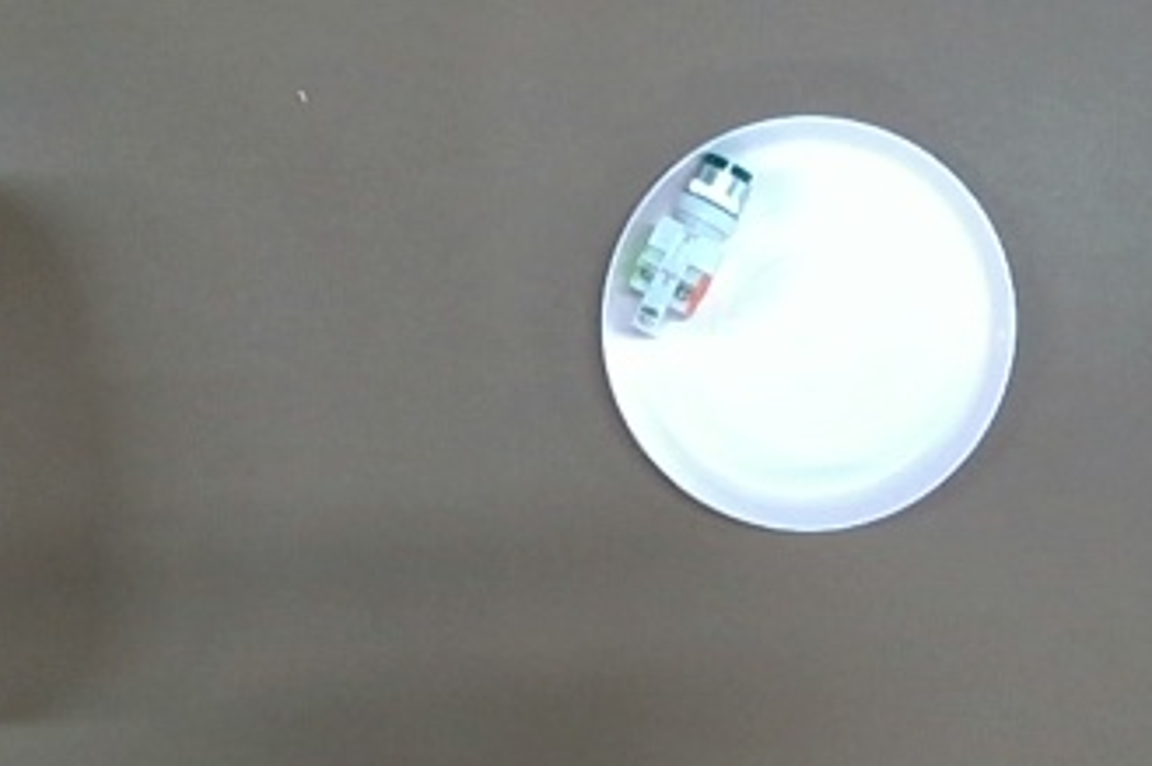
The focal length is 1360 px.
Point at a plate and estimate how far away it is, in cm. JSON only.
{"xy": [835, 376], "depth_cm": 62.2}
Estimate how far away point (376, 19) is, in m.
0.613
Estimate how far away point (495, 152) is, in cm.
61.7
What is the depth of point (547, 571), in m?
0.634
